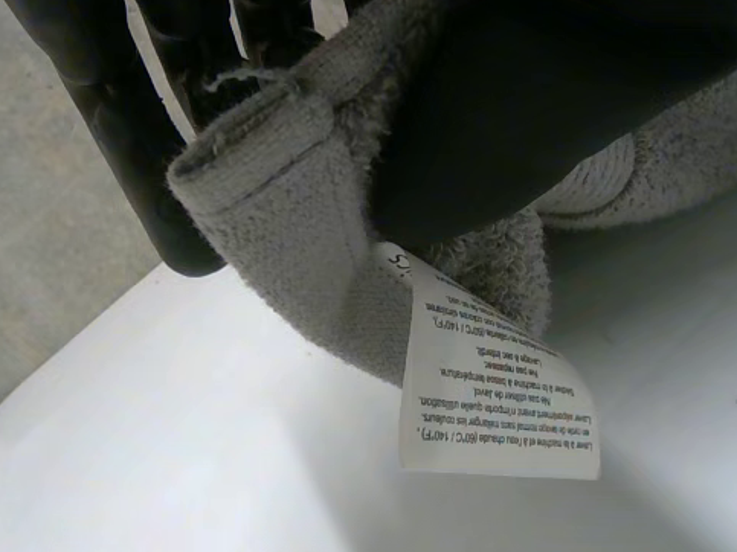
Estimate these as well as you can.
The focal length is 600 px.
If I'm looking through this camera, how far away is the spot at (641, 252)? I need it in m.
about 0.236 m
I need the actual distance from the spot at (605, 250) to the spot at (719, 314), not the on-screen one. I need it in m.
about 0.063 m
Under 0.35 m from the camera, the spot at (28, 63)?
nope
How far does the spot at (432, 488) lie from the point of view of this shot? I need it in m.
about 0.208 m
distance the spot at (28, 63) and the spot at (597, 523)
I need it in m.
about 0.611 m
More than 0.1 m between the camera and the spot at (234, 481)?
yep
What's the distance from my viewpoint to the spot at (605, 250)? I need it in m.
about 0.250 m
